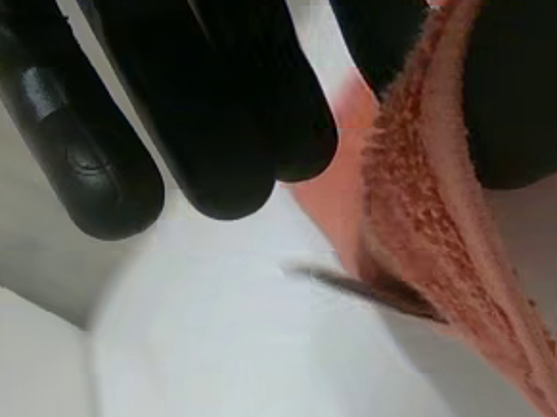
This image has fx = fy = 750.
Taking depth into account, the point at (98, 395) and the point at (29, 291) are 160 millimetres apart.
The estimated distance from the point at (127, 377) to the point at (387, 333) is 286 millimetres.
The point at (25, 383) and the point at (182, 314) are 128 millimetres apart.
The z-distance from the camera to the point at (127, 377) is 540 millimetres.
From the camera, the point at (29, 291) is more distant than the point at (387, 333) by 380 millimetres.
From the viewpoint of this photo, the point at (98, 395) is 574 millimetres away.
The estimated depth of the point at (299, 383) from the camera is 345 millimetres.
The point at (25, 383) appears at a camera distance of 538 millimetres.
